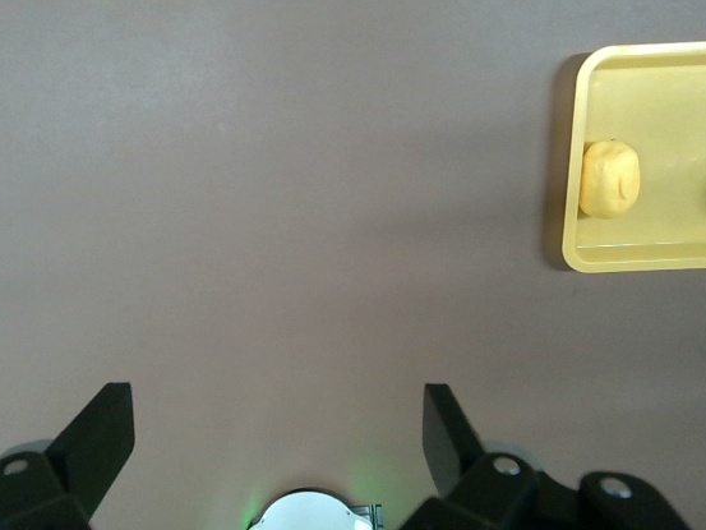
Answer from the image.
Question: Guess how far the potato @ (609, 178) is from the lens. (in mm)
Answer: Around 552 millimetres.

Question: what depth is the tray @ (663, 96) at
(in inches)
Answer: Close to 22.4 inches.

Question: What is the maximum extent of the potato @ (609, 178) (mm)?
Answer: Probably 90 millimetres.

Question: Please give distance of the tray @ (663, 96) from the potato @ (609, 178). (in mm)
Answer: About 123 millimetres apart.

